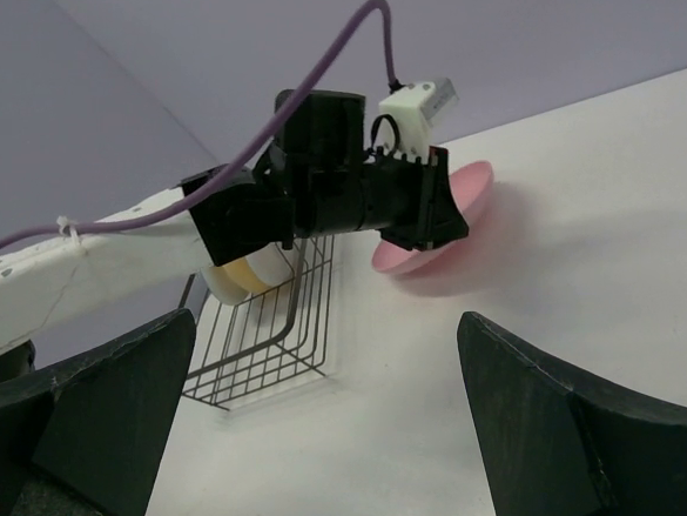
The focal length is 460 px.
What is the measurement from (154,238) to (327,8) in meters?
0.498

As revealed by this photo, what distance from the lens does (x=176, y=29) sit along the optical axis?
795 mm

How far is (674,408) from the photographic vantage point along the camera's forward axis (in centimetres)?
7.5

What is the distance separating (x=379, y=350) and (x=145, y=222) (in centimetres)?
33.3

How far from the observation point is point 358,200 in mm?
388

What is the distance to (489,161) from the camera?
673 mm

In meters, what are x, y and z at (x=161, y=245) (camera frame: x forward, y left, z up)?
(0.337, 0.134, 0.009)

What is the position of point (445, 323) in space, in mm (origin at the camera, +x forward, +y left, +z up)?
(532, -118, -76)

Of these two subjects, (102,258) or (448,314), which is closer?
(102,258)

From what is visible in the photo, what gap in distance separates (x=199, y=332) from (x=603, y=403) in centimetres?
86.0

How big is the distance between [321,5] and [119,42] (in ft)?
1.450

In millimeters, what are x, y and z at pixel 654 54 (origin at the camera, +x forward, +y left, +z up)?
(566, -384, 250)

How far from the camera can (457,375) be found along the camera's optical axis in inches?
18.87

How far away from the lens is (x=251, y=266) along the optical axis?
2.291 feet

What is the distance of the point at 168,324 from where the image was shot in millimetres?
130

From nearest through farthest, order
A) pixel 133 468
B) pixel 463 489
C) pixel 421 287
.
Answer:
1. pixel 133 468
2. pixel 463 489
3. pixel 421 287

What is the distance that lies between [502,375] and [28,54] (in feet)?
3.175

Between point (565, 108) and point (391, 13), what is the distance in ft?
0.913

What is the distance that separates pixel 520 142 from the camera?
0.660m

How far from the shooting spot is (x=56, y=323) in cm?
33.3

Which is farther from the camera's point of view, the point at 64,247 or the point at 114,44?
the point at 114,44

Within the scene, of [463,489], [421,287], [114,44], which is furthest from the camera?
[114,44]
